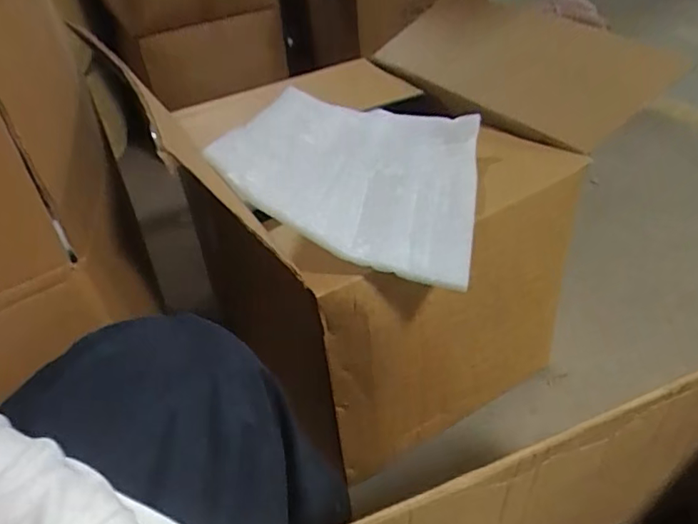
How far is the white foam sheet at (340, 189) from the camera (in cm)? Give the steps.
Endpoints: (203, 154), (476, 194)
True size ≈ 34.1 cm
Size in the image = √((476 − 203)² + (194 − 154)²) = 276 px
Focal length ≈ 550 px
Depth = focal length × true size ÷ size in the image = 550 × 34.1 ÷ 276 = 68.0 cm
